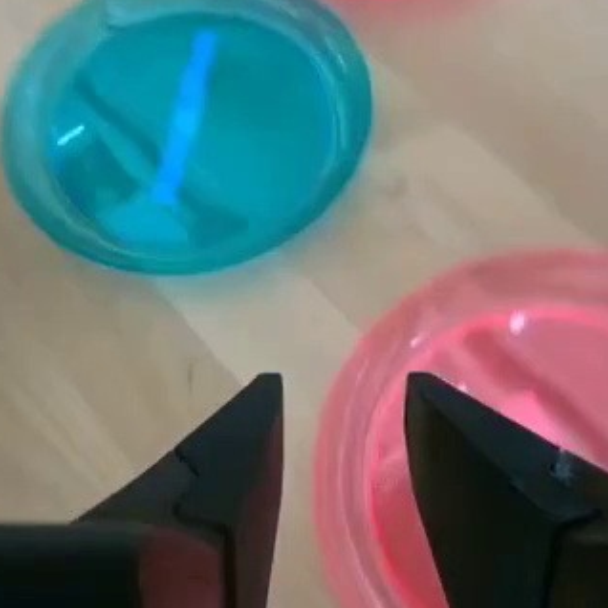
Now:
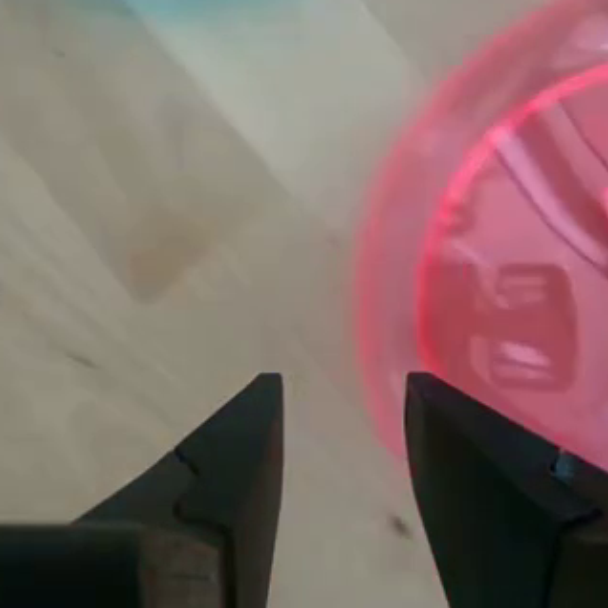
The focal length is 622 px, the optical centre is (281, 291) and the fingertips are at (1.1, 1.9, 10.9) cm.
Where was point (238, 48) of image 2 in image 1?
[232, 320]
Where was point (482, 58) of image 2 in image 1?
[394, 313]
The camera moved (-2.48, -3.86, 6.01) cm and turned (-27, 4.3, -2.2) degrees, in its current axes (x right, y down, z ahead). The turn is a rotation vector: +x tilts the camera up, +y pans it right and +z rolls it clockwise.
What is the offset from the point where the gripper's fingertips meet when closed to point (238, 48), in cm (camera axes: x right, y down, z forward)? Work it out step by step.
In image 1: (232, 320)
Lens distortion: small
Corrected for the turn = (232, 320) rotated by (27, -4.3, 2.2) degrees = (182, 5)
Shift in x = 182 − 238 = -56 px
Pixels from centre = 182 − 281 = -99 px
Depth = (focal length × move right − pixels from centre × move ahead) ÷ shift = (622 × (-2.48) − (-99) × 6.01) ÷ (-56) = (-1542.56 − (-594.99)) ÷ (-56) = -947.57 ÷ (-56) = 16.9 cm
Right of the camera = (x − centre x) × depth ÷ focal length = (238 − 281) × 16.9 ÷ 622 = -1.2 cm
Down from the camera = (y − centre y) × depth ÷ focal length = (48 − 291) × 16.9 ÷ 622 = -6.6 cm
From the fingertips = (right, down, depth) − fingertips = (-1.2, -6.6, 16.9) − (1.1, 1.9, 10.9) = (-2.3, -8.5, 6.0) cm
Would closing now pinch that exact spot? no
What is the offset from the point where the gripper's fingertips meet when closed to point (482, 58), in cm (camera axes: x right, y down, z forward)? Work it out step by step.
In image 1: (394, 313)
Lens distortion: small
Corrected for the turn = (394, 313) rotated by (27, -4.3, 2.2) degrees = (359, 7)
Shift in x = 359 − 482 = -123 px
Pixels from centre = 359 − 281 = 78 px
Depth = (focal length × move right − pixels from centre × move ahead) ÷ shift = (622 × (-2.48) − 78 × 6.01) ÷ (-123) = (-1542.56 − 468.78) ÷ (-123) = -2011.34 ÷ (-123) = 16.4 cm
Right of the camera = (x − centre x) × depth ÷ focal length = (482 − 281) × 16.4 ÷ 622 = 5.3 cm
Down from the camera = (y − centre y) × depth ÷ focal length = (58 − 291) × 16.4 ÷ 622 = -6.1 cm
From the fingertips = (right, down, depth) − fingertips = (5.3, -6.1, 16.4) − (1.1, 1.9, 10.9) = (4.2, -8.0, 5.5) cm
Would closing now pinch that exact spot? no
